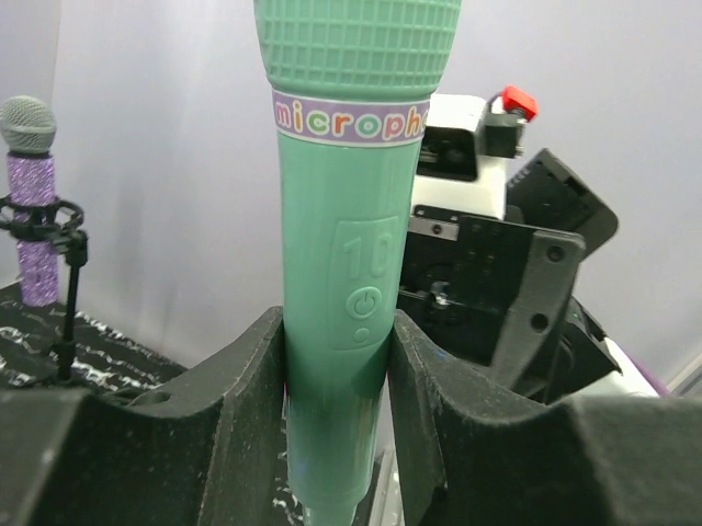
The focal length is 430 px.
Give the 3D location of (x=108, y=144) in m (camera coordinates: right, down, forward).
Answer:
(-0.371, -0.194, 0.673)

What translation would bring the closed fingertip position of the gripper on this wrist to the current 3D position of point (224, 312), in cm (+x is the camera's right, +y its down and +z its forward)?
(-20.0, 6.1, 58.2)

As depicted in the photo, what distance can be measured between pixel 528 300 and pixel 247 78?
1.674 ft

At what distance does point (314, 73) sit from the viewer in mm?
82

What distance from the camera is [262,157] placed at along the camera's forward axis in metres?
0.61

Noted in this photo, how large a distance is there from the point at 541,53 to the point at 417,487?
537mm

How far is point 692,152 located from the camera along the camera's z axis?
0.49 meters

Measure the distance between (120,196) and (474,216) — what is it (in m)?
0.65

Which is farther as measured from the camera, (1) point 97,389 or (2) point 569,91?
(1) point 97,389

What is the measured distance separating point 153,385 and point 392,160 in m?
0.72

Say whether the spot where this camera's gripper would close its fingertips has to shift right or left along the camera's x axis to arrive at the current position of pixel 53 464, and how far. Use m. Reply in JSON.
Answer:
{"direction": "left", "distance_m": 0.021}

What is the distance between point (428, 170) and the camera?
245mm

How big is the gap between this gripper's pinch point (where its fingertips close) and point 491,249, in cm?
11.1

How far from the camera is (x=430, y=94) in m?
0.09

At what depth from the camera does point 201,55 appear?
22.90 inches

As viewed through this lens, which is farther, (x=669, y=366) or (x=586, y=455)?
(x=669, y=366)

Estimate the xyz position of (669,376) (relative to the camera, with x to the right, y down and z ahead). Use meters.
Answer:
(0.461, 0.155, 0.599)

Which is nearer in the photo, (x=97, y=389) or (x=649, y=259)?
(x=649, y=259)

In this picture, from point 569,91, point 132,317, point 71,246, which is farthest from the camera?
point 132,317

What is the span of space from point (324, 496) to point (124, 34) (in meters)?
0.68

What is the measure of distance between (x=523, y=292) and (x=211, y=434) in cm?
17.2

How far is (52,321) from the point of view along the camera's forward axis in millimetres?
734

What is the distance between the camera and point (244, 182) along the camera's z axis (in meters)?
0.64

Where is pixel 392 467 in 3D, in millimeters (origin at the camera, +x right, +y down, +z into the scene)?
(87, 354, 752)

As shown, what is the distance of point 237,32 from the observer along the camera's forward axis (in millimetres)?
554

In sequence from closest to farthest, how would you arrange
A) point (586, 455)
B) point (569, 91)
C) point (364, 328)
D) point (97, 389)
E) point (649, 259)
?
point (586, 455), point (364, 328), point (569, 91), point (649, 259), point (97, 389)

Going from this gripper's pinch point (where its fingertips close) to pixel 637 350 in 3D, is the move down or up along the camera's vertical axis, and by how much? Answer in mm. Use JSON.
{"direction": "down", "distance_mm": 99}
